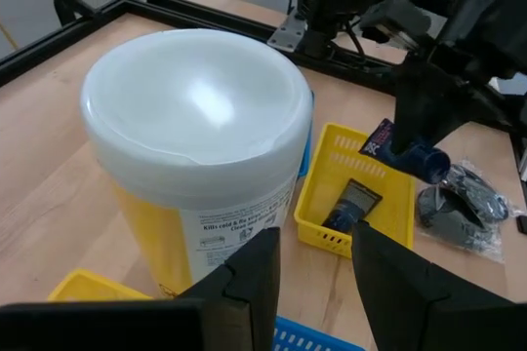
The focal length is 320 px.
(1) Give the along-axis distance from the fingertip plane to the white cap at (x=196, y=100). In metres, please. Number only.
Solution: 0.045
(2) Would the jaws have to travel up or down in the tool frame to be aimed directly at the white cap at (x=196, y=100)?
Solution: up
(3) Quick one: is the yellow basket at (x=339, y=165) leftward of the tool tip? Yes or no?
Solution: No
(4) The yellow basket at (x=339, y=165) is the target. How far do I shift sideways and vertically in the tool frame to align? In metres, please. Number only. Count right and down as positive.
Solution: 0.059, 0.066
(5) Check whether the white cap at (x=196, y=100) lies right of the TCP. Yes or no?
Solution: No
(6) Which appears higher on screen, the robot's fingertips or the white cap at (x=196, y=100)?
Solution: The white cap at (x=196, y=100)
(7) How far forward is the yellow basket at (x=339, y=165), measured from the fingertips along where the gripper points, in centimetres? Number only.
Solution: 29.1
